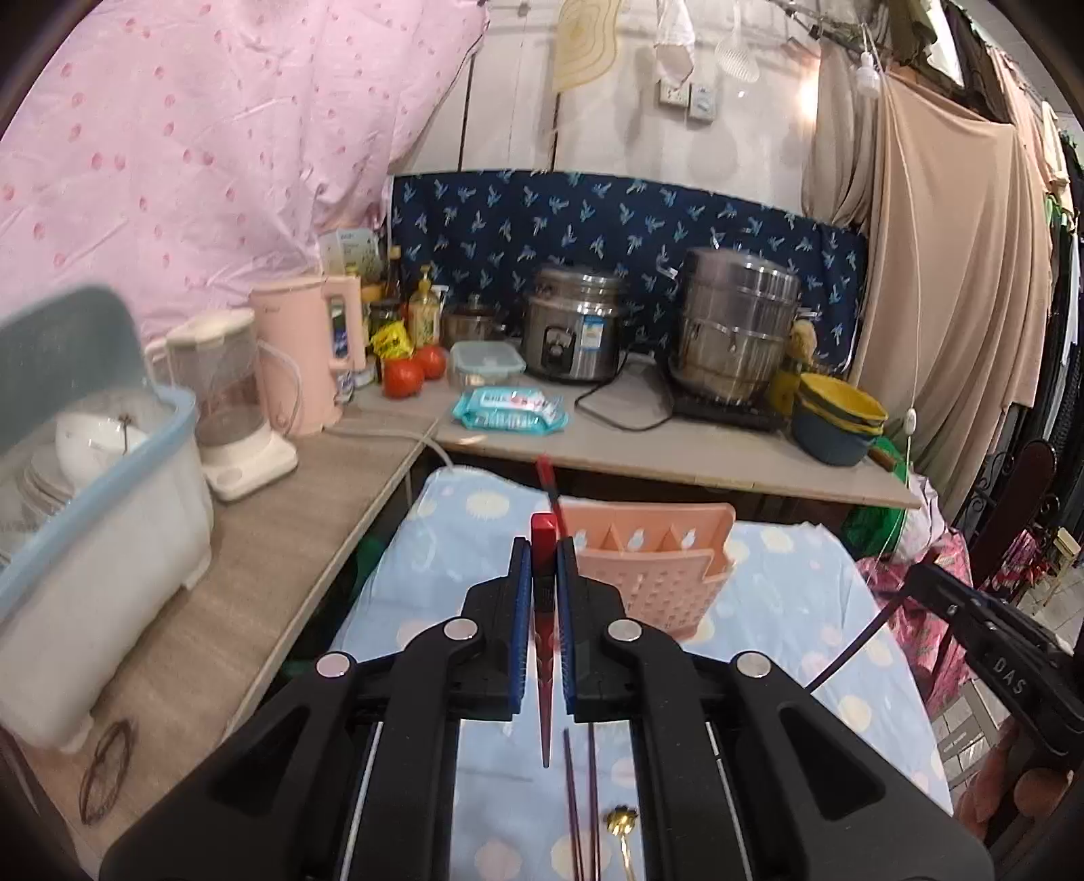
**Question:** Would the pink kettle have to move leftward in the picture to reach its centre? Answer in JSON.
**Answer:** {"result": "no"}

**Question:** With the origin at the rice cooker and x increasing to the right in the image, is the pink kettle's x coordinate positive or negative? Answer in JSON.
**Answer:** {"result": "negative"}

**Question:** Shove the rice cooker away from the blender: does it go right or left in this picture? Answer in JSON.
**Answer:** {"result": "right"}

**Question:** In a per-half count of items, which half's total, left or right, does the blender add to? Answer in JSON.
**Answer:** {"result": "left"}

**Question:** Consider two claims. First: the blender is farther from the lens than the rice cooker. Second: the rice cooker is farther from the lens than the blender. Which one is correct, the first claim or the second claim? Answer in JSON.
**Answer:** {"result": "the second claim"}

**Question:** If you guide a person facing the camera toward the blue dotted cloth at (796, 598) by clock directions, with 12 straight ahead, is it closer to 9 o'clock or 3 o'clock? Answer in JSON.
**Answer:** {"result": "9 o'clock"}

